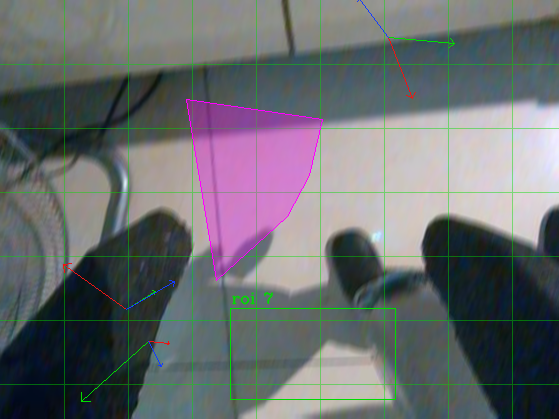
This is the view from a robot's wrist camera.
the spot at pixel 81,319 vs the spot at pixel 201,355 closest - The spot at pixel 81,319
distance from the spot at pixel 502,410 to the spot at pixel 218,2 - 0.414 m
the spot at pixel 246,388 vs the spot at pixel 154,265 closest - The spot at pixel 154,265
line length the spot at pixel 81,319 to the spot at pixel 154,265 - 0.021 m
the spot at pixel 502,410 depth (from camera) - 0.077 m
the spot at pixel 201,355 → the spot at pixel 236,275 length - 0.142 m
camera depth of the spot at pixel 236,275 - 0.631 m
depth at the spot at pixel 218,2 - 0.393 m
